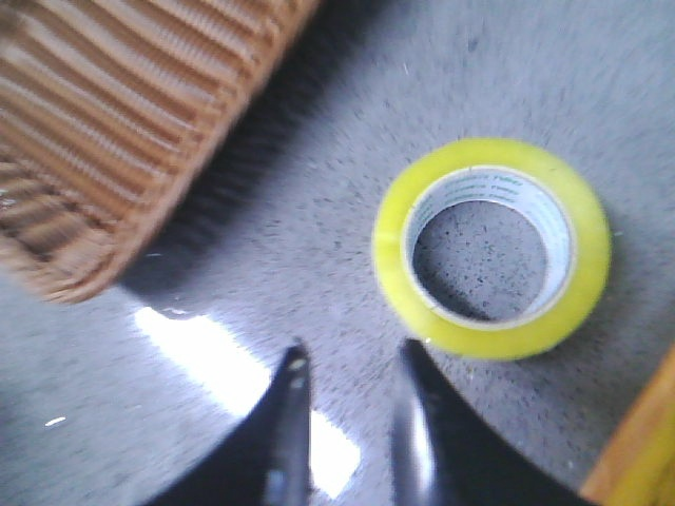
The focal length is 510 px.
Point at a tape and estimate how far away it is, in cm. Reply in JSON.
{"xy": [514, 174], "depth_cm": 26.3}
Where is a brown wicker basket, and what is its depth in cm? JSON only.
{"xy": [122, 92], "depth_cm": 35.0}
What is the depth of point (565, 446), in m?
0.270
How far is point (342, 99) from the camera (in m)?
0.335
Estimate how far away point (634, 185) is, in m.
0.295
